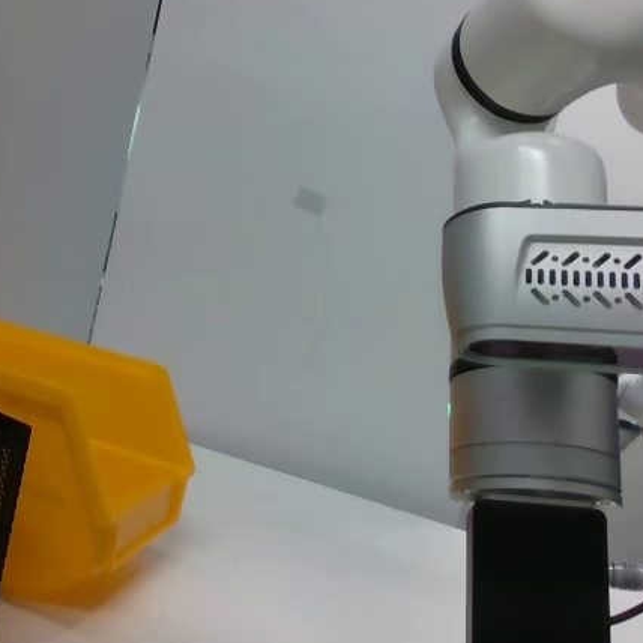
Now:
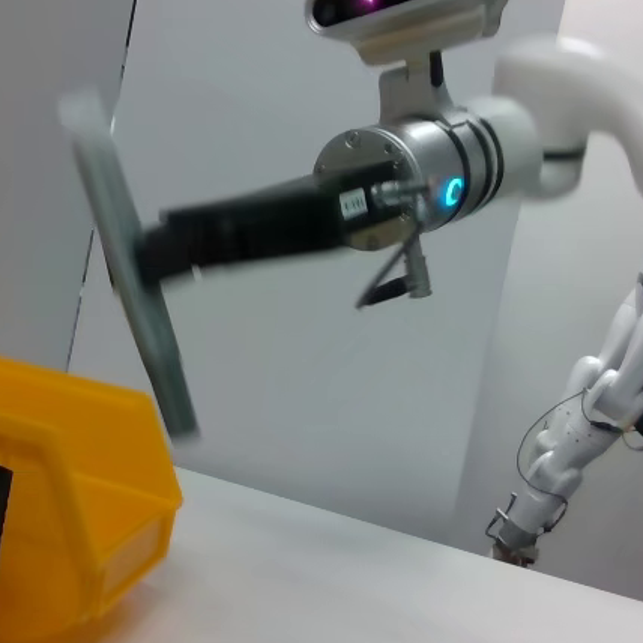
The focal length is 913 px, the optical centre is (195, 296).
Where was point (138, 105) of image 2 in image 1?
[164, 89]
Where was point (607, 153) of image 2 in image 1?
[637, 151]
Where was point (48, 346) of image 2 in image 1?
[71, 322]
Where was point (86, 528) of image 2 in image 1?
[100, 485]
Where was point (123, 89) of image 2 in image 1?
[150, 73]
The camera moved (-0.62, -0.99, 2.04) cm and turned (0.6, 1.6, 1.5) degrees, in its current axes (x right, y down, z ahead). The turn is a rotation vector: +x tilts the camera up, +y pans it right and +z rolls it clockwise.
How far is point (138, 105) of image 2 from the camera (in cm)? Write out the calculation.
Same point in image 1: (164, 89)
Lens distortion: small
Without the rotation = (164, 89) rotated by (-0.6, -1.6, -1.5) degrees = (133, 100)
Parallax in x = 133 - 138 = -5 px, too small to triangulate
Depth ≈ 92.7 cm
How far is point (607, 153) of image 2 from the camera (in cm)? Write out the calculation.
Same point in image 1: (637, 151)
Lens distortion: small
Without the rotation = (637, 151) rotated by (-0.6, -1.6, -1.5) degrees = (602, 152)
Parallax in x = 602 - 607 = -5 px, too small to triangulate
Depth ≈ 245.3 cm
